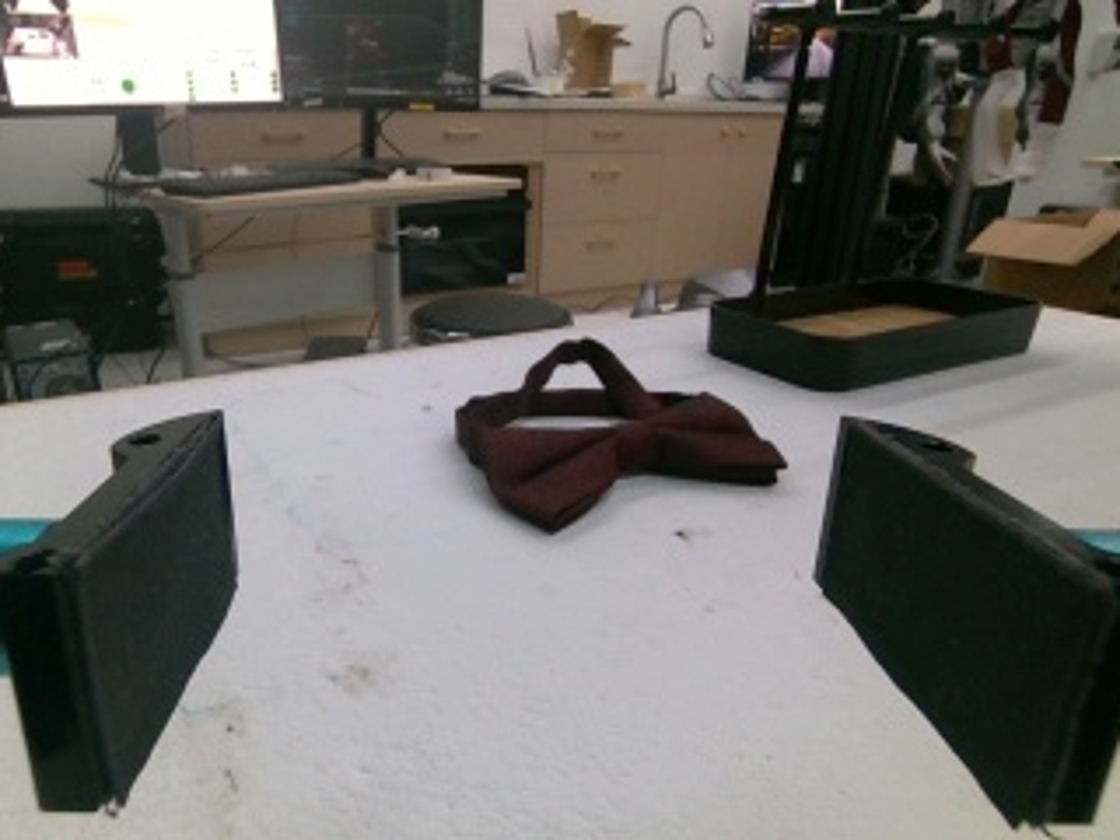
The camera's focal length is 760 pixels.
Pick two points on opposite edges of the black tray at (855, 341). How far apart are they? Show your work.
Actual size ≈ 19.9 cm
Opposite edges: (712, 351), (1032, 318)
Size in pixels = sqrt((1032 - 712)^2 + (351 - 318)^2) = 322 px
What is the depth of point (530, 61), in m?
2.96
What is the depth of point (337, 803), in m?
0.16
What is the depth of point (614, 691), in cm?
19.3
